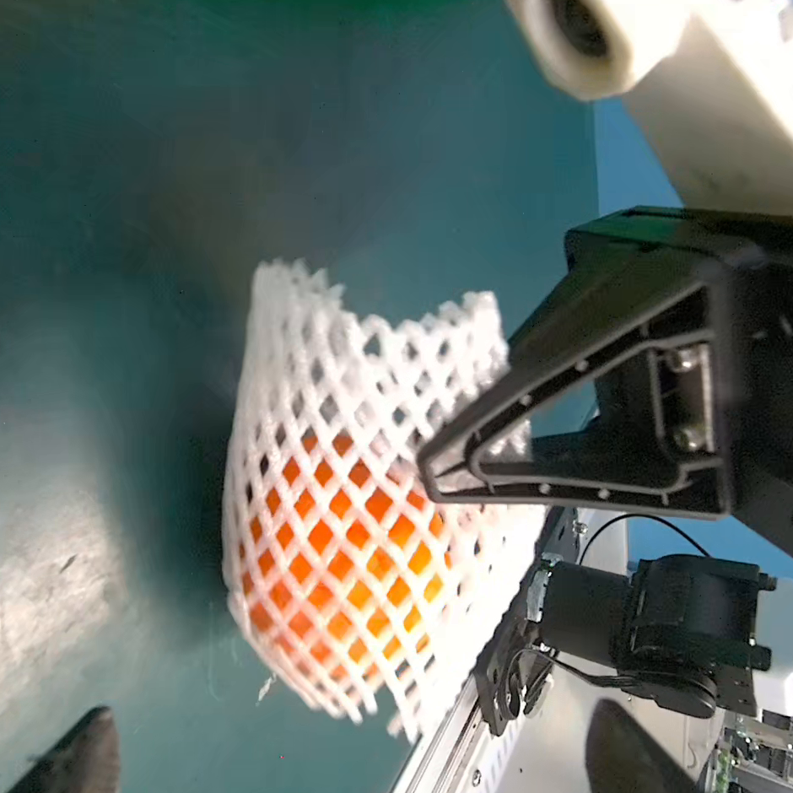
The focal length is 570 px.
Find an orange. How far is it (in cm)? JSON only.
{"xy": [396, 606], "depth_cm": 15.5}
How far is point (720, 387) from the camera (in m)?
0.138
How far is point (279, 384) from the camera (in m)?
0.152
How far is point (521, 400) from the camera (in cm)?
15.0
